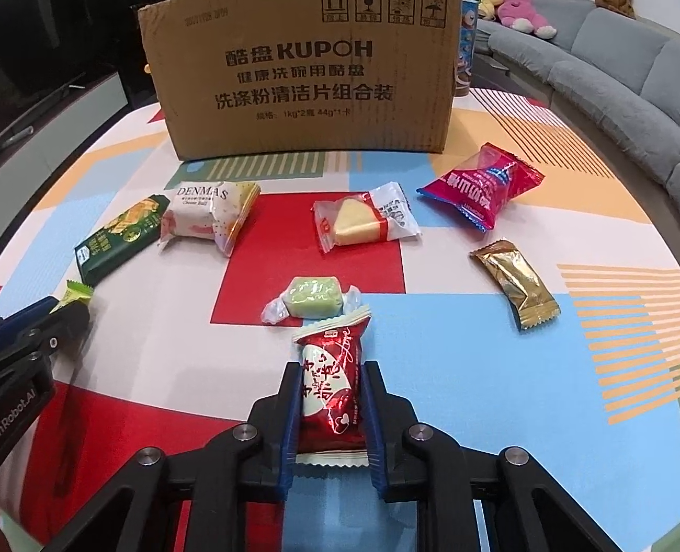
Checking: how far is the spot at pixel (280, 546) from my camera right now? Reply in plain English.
8.5 centimeters, roughly.

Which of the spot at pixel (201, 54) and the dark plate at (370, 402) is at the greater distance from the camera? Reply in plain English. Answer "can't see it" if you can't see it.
can't see it

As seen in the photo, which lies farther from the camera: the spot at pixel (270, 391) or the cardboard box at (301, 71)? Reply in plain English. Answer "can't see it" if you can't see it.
The cardboard box at (301, 71), by depth.

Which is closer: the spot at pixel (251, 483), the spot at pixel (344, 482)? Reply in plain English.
The spot at pixel (251, 483) sits closer.

